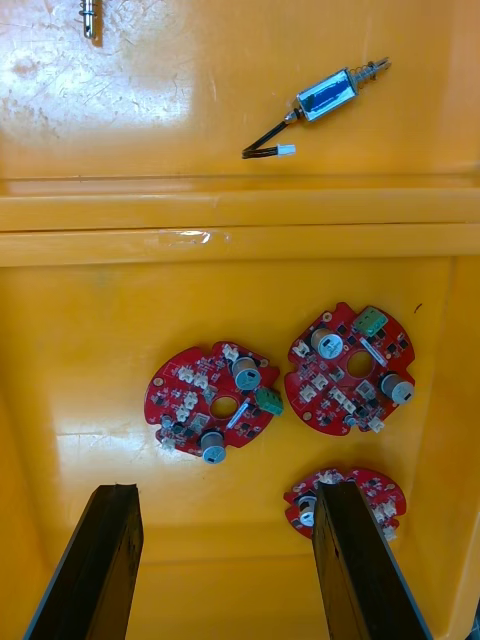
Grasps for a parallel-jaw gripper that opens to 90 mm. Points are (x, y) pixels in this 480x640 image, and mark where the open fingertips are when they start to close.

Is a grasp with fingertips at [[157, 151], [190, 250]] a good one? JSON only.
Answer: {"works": false, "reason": "misses"}

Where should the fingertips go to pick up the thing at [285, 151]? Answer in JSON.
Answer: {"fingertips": [[261, 128], [262, 179]]}

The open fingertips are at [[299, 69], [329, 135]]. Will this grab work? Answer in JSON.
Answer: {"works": true}

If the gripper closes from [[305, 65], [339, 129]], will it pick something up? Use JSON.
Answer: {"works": true}

